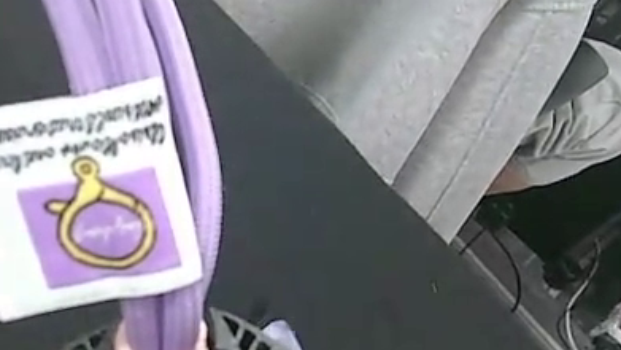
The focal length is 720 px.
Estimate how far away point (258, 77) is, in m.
0.510
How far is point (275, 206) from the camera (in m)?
0.449
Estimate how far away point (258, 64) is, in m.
0.519
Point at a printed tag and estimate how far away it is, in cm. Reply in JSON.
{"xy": [69, 185], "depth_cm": 9.9}
